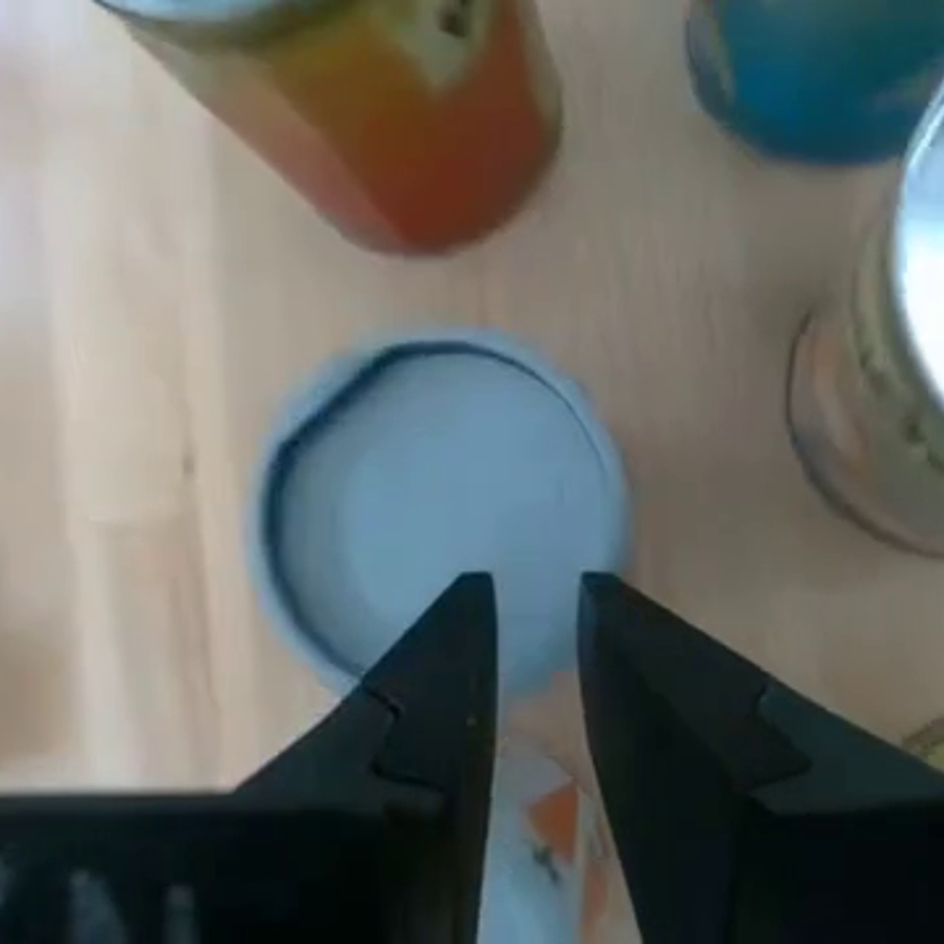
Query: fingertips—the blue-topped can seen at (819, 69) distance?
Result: 11.7 centimeters
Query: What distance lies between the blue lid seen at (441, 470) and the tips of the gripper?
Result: 4.1 centimeters
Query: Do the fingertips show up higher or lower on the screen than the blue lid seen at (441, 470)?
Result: lower
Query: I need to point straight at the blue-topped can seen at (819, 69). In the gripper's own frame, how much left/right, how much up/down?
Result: 5.4 centimeters right / 7.1 centimeters up
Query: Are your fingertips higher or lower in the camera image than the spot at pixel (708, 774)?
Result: higher
